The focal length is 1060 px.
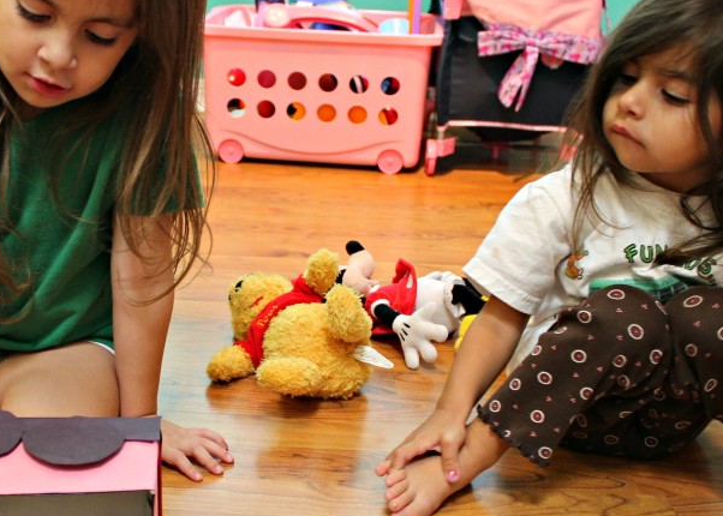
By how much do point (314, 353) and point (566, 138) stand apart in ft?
1.18

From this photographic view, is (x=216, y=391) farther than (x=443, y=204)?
No

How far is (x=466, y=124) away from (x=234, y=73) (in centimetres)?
49

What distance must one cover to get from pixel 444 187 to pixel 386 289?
77 cm

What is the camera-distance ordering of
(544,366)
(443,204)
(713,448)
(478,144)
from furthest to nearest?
(478,144), (443,204), (713,448), (544,366)

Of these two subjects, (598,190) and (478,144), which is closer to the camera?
(598,190)

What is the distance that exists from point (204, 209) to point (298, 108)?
119cm

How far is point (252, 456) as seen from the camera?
1.08 meters

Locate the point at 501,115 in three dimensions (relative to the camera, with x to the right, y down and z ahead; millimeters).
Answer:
(282, -288, 2196)

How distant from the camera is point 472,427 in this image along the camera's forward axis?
104 cm

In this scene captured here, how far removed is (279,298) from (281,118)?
39.6 inches

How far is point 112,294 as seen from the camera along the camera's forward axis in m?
1.05

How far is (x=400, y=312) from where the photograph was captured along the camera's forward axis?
140 centimetres

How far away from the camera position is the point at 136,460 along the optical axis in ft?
2.47

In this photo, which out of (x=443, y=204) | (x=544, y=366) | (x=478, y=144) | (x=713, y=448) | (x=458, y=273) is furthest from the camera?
(x=478, y=144)

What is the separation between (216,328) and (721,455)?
2.06 ft

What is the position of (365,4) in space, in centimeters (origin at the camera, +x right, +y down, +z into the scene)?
(1, -59, 252)

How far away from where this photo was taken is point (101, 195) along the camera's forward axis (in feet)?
3.21

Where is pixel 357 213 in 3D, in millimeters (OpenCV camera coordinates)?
(-8, -81, 1932)

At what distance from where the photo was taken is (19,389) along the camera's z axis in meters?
0.97

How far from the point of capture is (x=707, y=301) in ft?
3.31

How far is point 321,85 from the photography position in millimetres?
2219

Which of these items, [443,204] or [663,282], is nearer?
[663,282]
